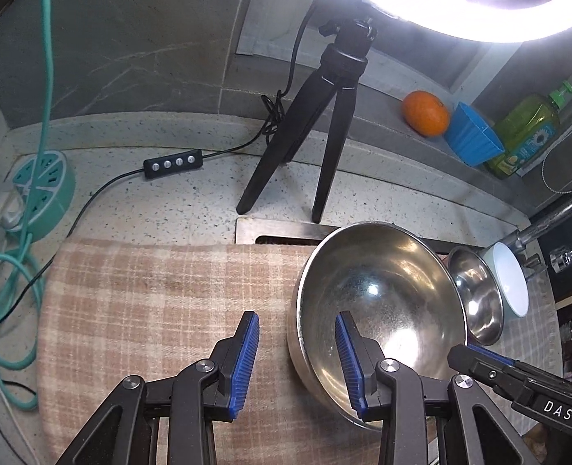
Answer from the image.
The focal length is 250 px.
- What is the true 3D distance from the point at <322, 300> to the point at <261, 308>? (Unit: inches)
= 2.1
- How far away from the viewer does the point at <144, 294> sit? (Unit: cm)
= 17.0
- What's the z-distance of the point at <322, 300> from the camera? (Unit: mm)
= 165
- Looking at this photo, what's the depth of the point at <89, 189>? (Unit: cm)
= 22.6
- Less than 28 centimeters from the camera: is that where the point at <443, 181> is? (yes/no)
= No.
